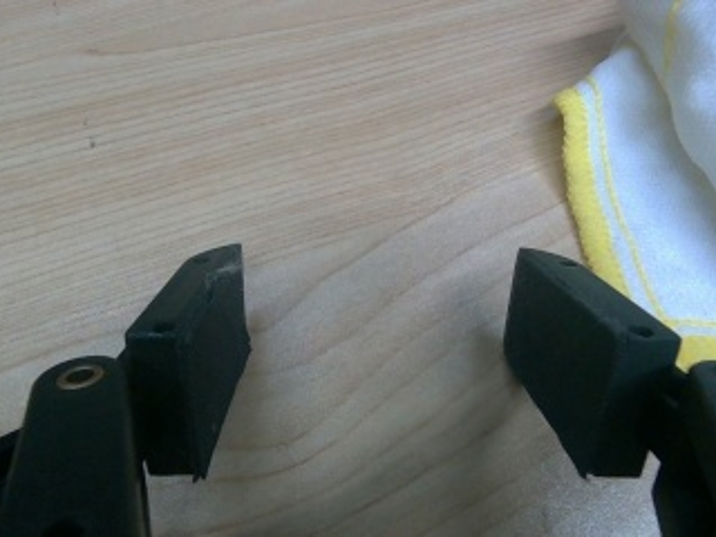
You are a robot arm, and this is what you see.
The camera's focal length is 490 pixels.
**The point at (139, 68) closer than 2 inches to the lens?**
Nope.

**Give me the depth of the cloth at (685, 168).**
That's 5.2 inches.

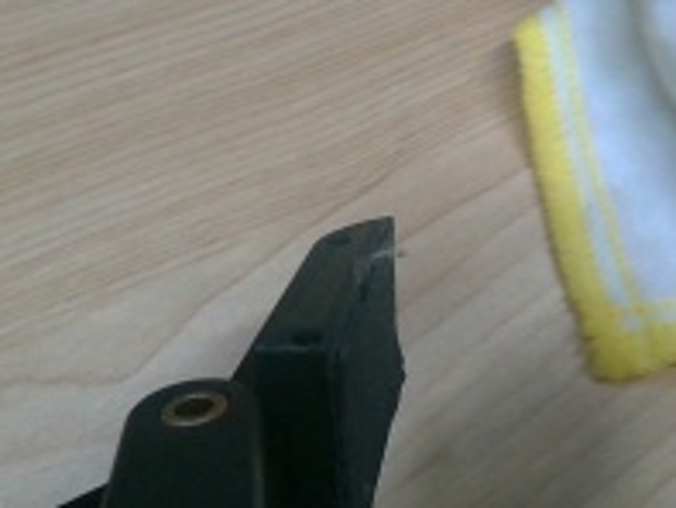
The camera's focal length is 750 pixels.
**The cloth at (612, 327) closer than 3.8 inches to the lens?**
Nope.

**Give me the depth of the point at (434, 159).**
That's 5.8 inches.

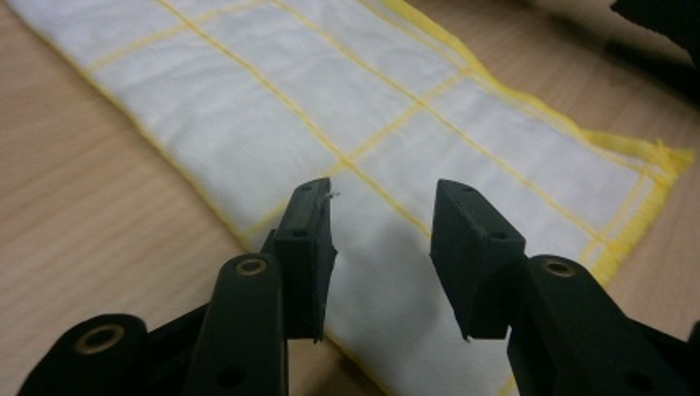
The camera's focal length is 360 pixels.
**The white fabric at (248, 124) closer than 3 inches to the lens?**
Nope.

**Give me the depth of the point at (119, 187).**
That's 4.7 inches.

